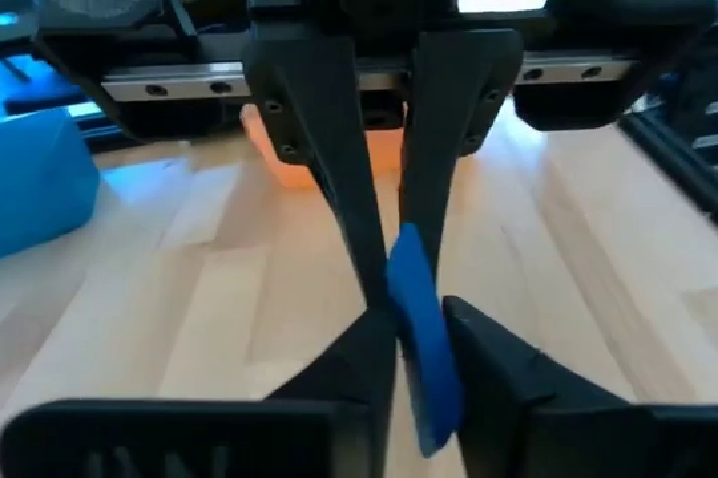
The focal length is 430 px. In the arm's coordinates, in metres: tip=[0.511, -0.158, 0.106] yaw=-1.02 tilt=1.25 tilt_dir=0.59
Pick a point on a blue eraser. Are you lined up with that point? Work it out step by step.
Blue eraser: at (411, 287)
Where the gripper would land if lowered vertically: (421, 318)
Error right in the image ≈ -0.002 m
Error up in the image ≈ -0.003 m
Image right, in the arm's axes = (cos(yaw), sin(yaw)) = (cos(-1.02), sin(-1.02)) = (0.523, -0.852)
Image up, in the arm's axes = (-sin(yaw), cos(yaw)) = (0.852, 0.523)
Move = error right × image right + error up × image up = -0.002 × (0.523, -0.852) + (-0.003) × (0.852, 0.523) = (-0.004, 0.000) m
Goal = tip + move = (0.511, -0.158) + (-0.004, 0.000) = (0.507, -0.158) m
Distance to move = √((-0.004)² + 0.000²) = 0.004 m
Lined up (within 0.02 m)? 0.004 < 0.02, so yes
